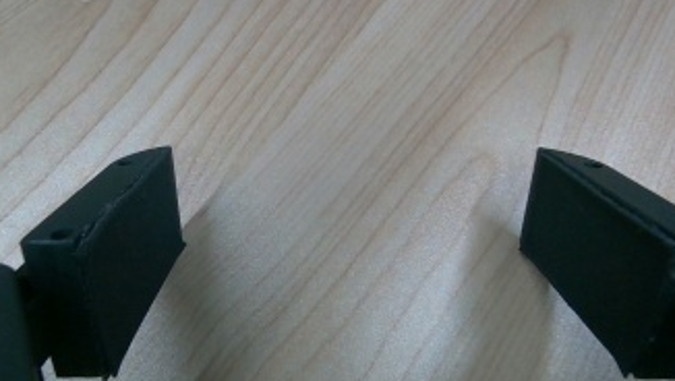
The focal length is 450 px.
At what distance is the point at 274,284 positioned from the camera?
0.327 ft

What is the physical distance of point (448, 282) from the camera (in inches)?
4.01

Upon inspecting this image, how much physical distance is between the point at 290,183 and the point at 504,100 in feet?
0.203

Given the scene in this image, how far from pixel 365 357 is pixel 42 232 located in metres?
0.065

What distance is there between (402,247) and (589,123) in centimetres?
6.2

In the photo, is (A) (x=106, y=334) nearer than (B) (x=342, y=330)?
Yes

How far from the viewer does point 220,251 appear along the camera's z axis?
10.2 centimetres

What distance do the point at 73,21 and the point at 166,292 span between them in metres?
0.087

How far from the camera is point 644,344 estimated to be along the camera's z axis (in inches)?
2.79

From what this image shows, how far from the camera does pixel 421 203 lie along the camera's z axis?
109mm

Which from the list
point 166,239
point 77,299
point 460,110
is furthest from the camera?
point 460,110

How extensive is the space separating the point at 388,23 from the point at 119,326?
0.347 ft

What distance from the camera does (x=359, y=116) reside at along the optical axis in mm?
118

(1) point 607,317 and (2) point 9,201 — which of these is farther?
(2) point 9,201

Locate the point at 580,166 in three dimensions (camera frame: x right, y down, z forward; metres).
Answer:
(0.045, -0.004, 0.084)

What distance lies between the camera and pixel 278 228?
105 mm

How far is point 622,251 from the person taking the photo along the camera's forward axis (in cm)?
7.3

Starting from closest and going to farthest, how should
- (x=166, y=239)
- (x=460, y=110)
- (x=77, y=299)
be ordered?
(x=77, y=299) < (x=166, y=239) < (x=460, y=110)

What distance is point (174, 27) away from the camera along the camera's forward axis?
0.127 m

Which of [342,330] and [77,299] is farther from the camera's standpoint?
[342,330]

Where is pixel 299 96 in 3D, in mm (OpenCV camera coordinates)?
(-10, -25, 119)

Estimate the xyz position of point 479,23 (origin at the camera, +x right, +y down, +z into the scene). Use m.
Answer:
(0.042, -0.050, 0.133)

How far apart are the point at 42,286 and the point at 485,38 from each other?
12.4cm
